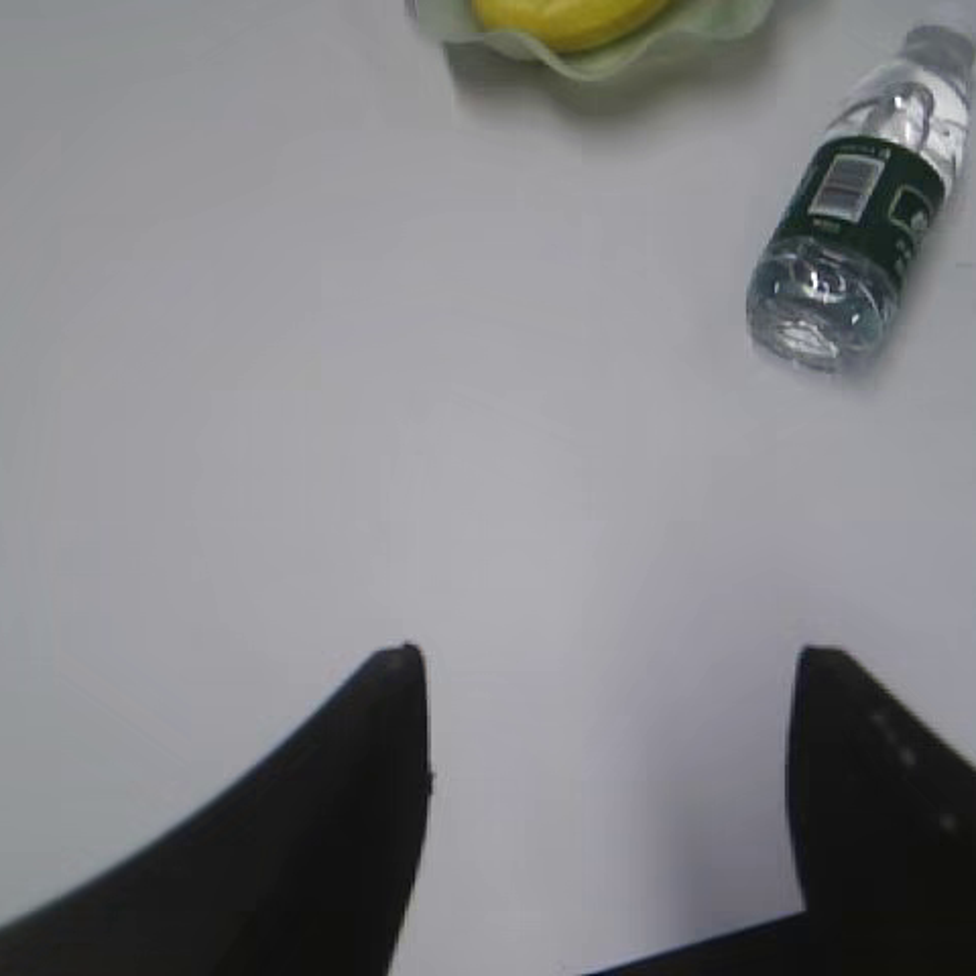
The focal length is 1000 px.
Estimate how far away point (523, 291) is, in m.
0.46
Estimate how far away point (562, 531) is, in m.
0.41
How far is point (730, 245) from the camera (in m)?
0.46
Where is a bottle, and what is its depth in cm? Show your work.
Position in the image: (887, 163)
Edge pixels: (818, 153), (939, 207)
Apparent span = √((939 - 818)² + (207 - 153)²) = 133 px
Real span ≈ 5.3 cm
Depth = focal length × real span / apparent span = 1000 × 5.3 / 133 = 39.8 cm
